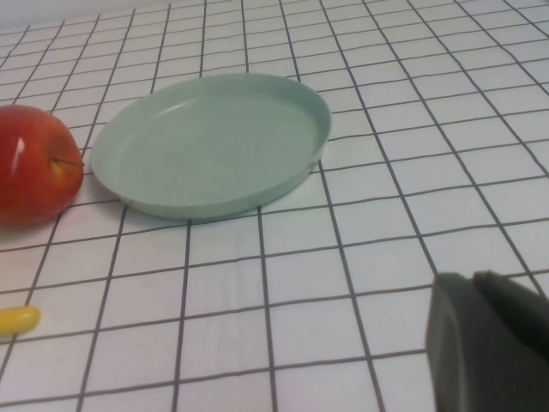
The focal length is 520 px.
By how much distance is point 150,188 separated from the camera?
0.395 metres

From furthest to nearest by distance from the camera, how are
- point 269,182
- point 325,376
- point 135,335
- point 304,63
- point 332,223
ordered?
point 304,63, point 269,182, point 332,223, point 135,335, point 325,376

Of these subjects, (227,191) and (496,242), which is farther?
(227,191)

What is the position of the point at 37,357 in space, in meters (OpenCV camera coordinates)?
(-0.133, 0.079, 0.297)

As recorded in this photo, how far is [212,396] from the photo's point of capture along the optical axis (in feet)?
0.876

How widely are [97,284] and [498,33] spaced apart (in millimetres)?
448

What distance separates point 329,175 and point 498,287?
28.5cm

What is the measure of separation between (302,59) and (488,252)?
299mm

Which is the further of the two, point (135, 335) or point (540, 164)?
point (540, 164)

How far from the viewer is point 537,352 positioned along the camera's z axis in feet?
0.275

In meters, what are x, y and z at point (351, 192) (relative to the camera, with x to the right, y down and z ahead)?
(0.056, -0.018, 0.372)

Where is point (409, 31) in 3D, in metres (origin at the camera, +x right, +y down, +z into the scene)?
(0.143, -0.195, 0.550)

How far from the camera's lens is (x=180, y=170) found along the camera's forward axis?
409 millimetres

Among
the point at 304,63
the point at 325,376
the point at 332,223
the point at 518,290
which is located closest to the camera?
the point at 518,290

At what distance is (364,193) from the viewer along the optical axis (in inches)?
14.54

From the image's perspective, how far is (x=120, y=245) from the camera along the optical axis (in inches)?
14.06

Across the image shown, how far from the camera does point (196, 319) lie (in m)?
0.303

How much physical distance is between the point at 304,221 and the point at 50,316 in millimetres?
171

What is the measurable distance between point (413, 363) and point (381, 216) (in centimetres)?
11.1

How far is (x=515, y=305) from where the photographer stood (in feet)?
0.325

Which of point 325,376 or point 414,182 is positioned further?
point 414,182

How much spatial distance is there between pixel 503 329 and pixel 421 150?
0.325 meters

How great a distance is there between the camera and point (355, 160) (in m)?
0.399
